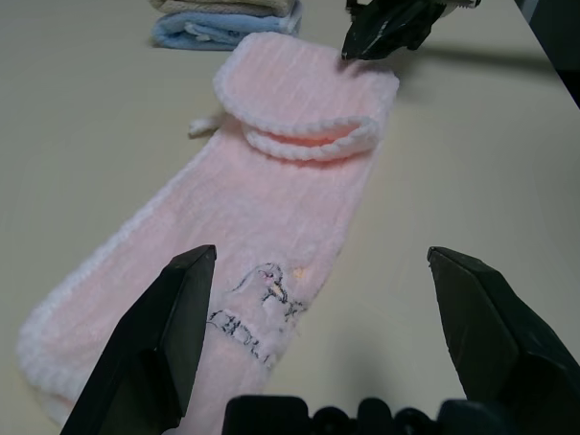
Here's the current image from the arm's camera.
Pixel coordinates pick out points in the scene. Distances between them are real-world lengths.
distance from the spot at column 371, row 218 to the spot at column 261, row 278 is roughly 9.3 centimeters
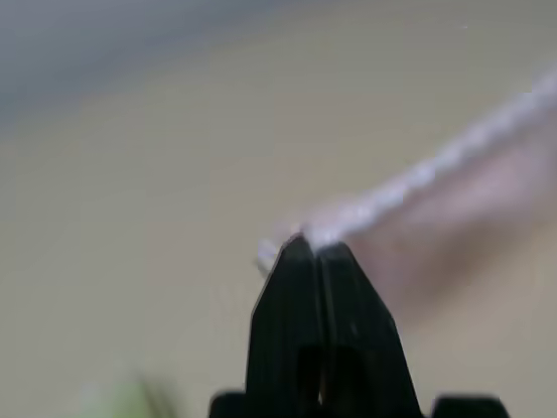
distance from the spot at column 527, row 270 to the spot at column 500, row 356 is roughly 7.9 centimeters
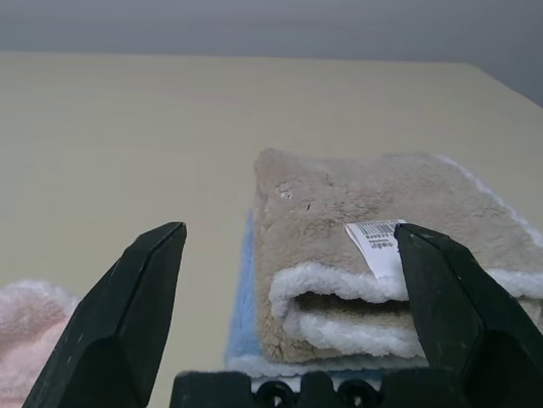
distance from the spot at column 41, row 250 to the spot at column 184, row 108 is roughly 37.0 centimeters
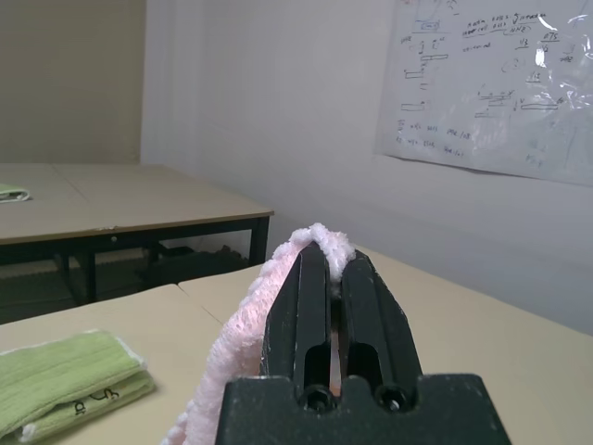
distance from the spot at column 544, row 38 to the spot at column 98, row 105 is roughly 221.1 centimeters
